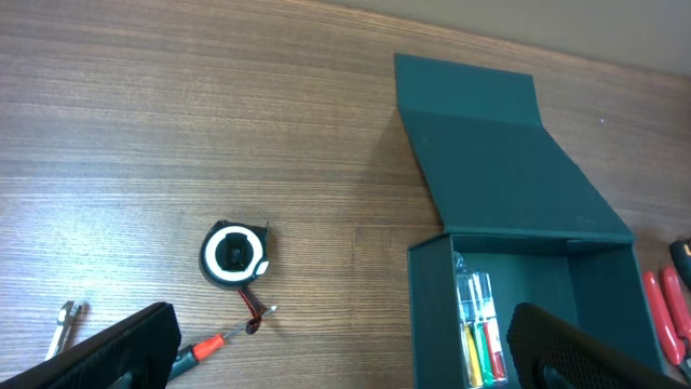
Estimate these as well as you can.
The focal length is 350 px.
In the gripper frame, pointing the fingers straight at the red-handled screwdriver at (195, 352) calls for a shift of 0.119 meters left and 0.163 meters down.
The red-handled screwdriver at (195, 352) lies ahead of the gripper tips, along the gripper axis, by 0.123 meters.
